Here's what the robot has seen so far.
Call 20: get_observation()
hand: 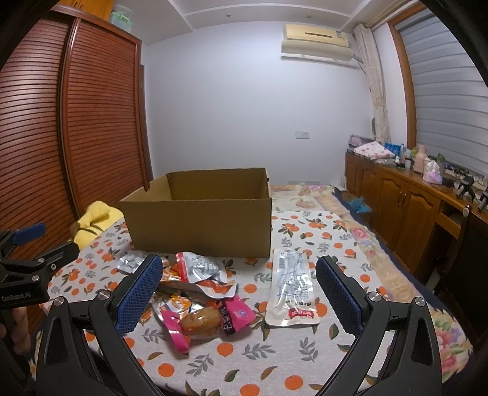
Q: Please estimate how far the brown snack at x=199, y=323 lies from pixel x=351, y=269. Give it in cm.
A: 27.0
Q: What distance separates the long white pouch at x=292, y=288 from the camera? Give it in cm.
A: 25.2
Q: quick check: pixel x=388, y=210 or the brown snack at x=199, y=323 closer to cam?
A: brown snack at x=199, y=323
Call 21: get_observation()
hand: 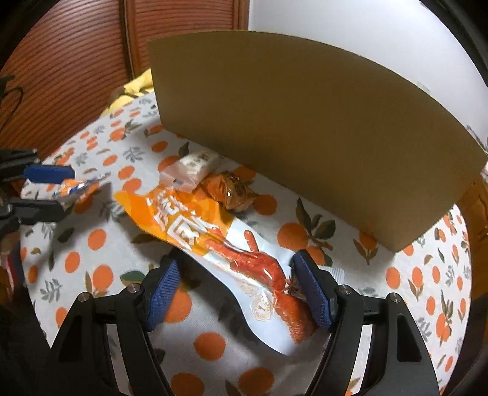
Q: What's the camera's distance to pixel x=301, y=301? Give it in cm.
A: 9.0
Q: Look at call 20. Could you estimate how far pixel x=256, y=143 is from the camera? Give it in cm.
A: 211.0
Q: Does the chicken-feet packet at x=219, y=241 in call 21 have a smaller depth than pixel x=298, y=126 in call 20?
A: yes
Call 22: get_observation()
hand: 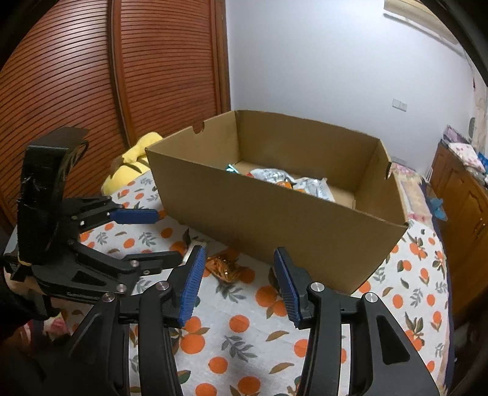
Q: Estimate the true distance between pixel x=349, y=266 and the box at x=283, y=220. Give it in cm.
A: 8.3
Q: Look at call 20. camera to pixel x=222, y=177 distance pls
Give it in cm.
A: 53.0
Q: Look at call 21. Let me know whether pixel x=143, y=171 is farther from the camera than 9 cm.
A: yes
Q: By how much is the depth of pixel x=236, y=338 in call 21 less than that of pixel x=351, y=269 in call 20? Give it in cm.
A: 19.3
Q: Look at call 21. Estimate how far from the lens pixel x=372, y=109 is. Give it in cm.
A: 7.3
